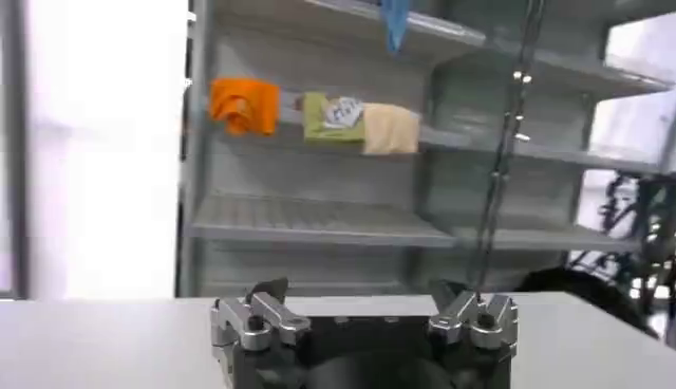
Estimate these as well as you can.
**Which one's nearer, point (648,150) or point (298,53)?**
point (298,53)

**what is distance of point (120,150) to the camera
(in feet)**
4.8 feet

**If you measured from the camera, would point (420,240) or point (120,191) be closer?**
point (420,240)

**I'm checking: point (381,222) further than 3.2 feet from the camera? (Y/N)**
Y

**Report the depth value at point (87,98). (in feet)**
4.6 feet

**If you stretched a string from point (648,150) straight to point (87,98), how long would it be in feet?**
9.4 feet

**Give me the direct distance from point (420,240) to point (120,191). (in feet)**
4.1 feet

